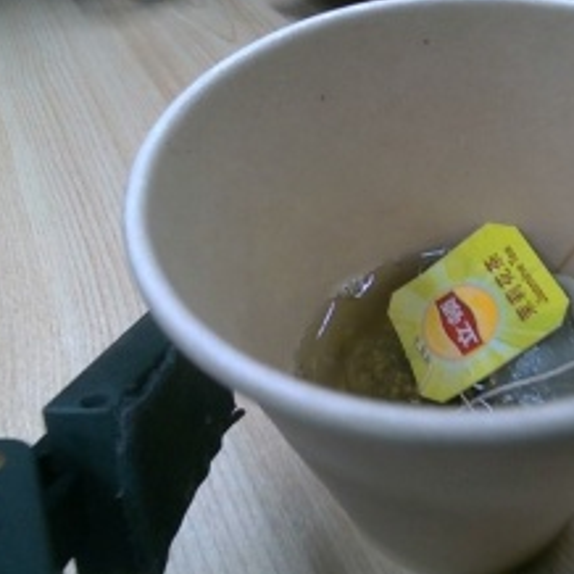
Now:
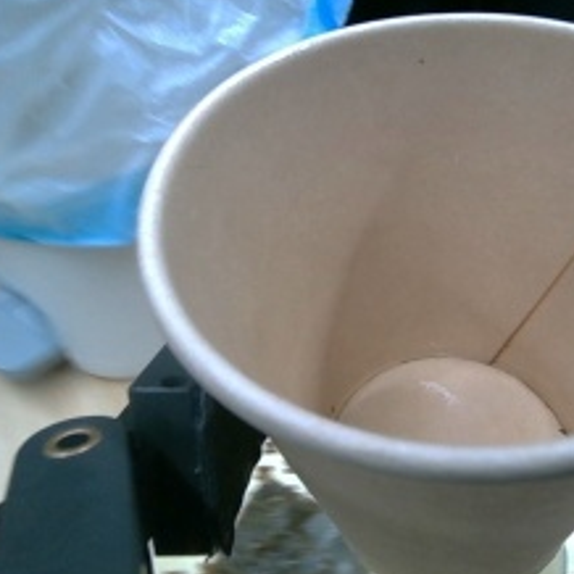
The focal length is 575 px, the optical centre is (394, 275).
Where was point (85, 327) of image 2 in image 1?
out of view
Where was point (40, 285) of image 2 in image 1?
out of view
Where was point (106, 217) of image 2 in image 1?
out of view
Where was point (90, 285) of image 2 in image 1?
out of view
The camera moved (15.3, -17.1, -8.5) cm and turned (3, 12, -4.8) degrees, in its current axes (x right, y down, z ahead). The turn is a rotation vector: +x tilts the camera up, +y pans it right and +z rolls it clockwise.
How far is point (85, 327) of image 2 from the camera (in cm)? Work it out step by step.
Same point in image 1: out of view, so can't triangulate
Estimated depth ≈ 31.2 cm
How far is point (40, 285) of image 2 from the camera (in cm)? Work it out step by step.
Same point in image 1: out of view, so can't triangulate
Estimated depth ≈ 29.0 cm
